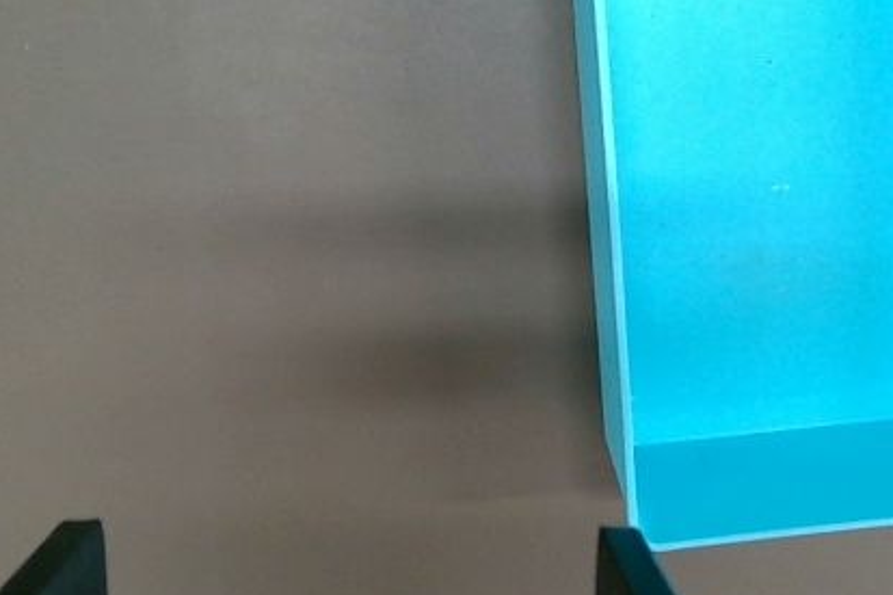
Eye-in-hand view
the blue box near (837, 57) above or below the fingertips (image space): Above.
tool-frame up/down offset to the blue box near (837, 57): 12.8 centimetres up.
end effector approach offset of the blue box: 31.9 centimetres.
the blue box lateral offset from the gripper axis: 25.2 centimetres right.
